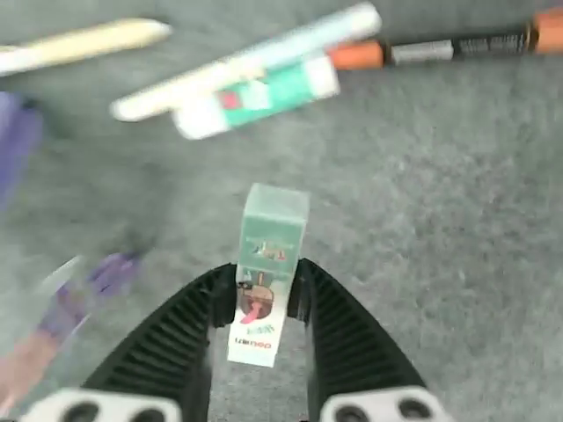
What size is the marker at (353, 24) along its longest edge, in metres? -> 0.153 m.
